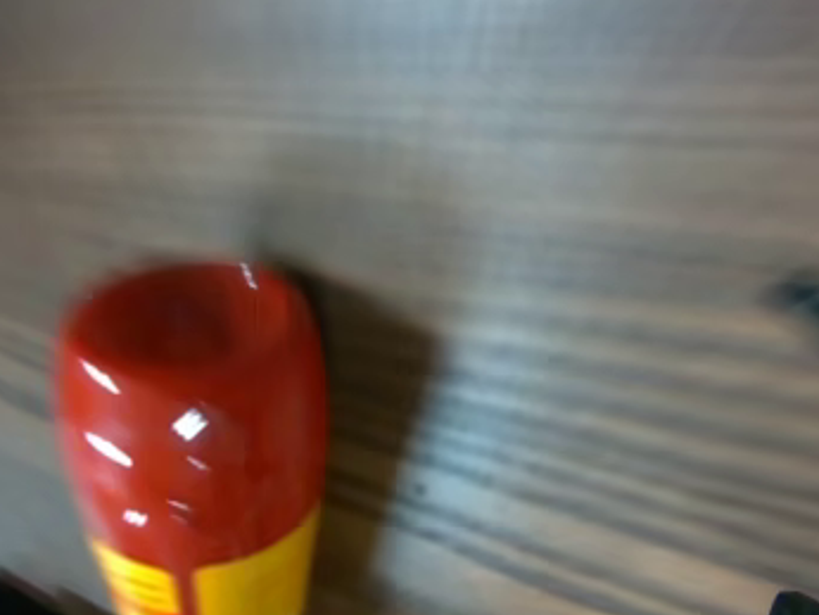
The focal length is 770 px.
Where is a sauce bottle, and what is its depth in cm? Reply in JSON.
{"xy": [193, 385], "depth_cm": 15.6}
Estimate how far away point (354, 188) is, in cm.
17.5
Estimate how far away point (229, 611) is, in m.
0.184
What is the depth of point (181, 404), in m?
0.155
